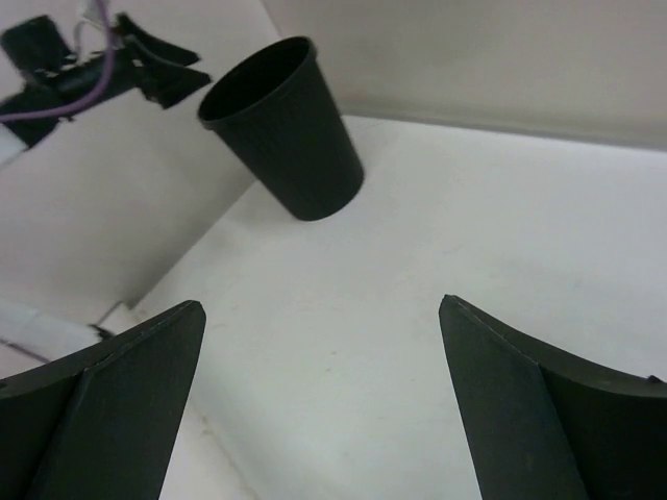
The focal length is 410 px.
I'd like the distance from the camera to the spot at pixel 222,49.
0.942 m

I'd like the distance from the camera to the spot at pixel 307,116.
0.671 m

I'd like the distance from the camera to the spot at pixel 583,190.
0.590 m

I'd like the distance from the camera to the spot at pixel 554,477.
0.073 m

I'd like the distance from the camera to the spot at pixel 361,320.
0.626 m

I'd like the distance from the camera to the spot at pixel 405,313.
0.597 m

